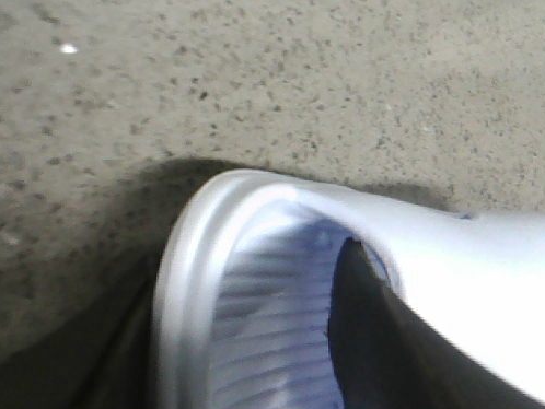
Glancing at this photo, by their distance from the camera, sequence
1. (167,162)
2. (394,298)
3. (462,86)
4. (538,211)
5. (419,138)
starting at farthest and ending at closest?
(538,211) > (462,86) > (419,138) > (167,162) > (394,298)

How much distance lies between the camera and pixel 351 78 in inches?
6.98

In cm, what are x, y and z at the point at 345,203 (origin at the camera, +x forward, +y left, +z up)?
(14.4, -1.9, 0.0)

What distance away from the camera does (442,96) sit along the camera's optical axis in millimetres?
213

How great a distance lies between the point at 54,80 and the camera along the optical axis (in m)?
0.114

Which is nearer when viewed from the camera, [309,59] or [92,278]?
[92,278]

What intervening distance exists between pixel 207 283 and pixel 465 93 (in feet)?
0.514

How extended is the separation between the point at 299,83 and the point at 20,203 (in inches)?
3.44

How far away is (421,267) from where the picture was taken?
0.143 m

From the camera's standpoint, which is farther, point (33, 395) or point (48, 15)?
point (48, 15)

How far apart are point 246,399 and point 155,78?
0.273 ft

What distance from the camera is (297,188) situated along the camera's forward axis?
0.137m

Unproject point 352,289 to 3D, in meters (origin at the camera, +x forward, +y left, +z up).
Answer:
(0.116, -0.017, -0.018)

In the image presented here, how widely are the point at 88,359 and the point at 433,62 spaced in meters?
0.176

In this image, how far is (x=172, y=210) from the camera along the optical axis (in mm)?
133

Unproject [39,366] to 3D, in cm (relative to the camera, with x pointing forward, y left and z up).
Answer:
(7.6, 3.3, -2.3)

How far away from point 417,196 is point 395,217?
5.6cm

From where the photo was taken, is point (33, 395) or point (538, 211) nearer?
point (33, 395)

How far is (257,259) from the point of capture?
137 mm

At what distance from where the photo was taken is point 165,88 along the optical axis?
132mm

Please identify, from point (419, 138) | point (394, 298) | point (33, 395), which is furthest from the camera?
point (419, 138)

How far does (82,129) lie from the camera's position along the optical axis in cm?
11.8
